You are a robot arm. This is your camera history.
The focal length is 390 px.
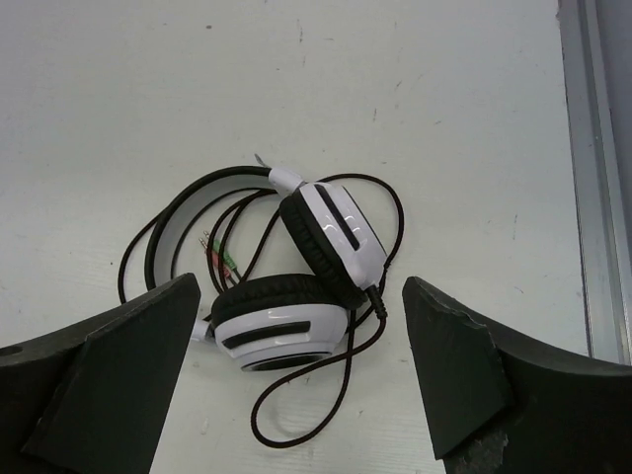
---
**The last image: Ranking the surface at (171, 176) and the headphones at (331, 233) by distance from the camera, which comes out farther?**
Of the surface at (171, 176) and the headphones at (331, 233), the one with the larger depth is the surface at (171, 176).

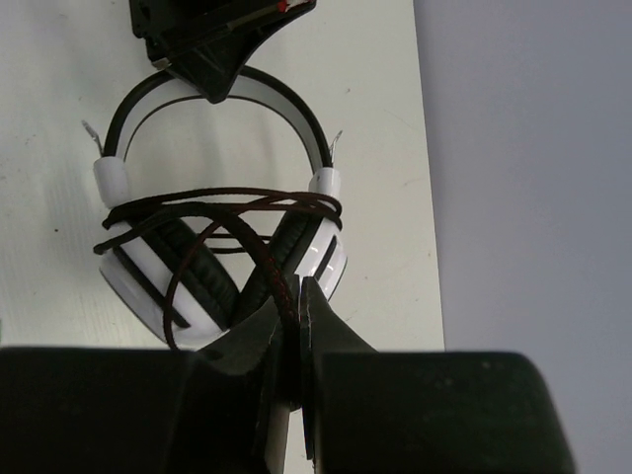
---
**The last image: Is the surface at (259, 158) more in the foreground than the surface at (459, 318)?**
Yes

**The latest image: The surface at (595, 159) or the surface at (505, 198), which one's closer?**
From the camera's viewpoint, the closer of the surface at (505, 198) and the surface at (595, 159) is the surface at (595, 159).

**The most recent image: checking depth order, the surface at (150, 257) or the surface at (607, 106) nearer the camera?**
Weighing the surface at (150, 257) against the surface at (607, 106) for camera distance, the nearer is the surface at (150, 257).

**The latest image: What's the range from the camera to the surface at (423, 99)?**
Along the camera's viewing axis, the surface at (423, 99) is 24.9 inches out.

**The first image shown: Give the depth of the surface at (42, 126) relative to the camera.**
Measured from the camera, the surface at (42, 126) is 17.0 inches away.

